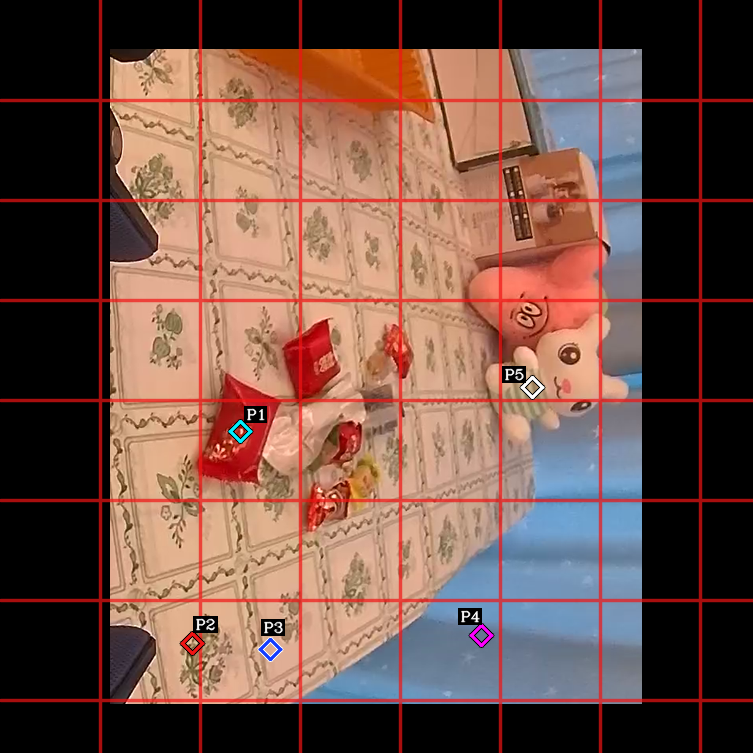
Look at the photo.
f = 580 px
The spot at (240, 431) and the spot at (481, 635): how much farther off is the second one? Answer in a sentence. The spot at (481, 635) is farther by 63.6 centimetres.
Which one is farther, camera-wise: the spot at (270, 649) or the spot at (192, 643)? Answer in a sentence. The spot at (270, 649) lies farther out.
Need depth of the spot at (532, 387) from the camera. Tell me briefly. Somewhere near 77.2 centimetres.
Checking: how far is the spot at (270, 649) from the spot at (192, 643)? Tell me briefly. Approximately 7.8 centimetres.
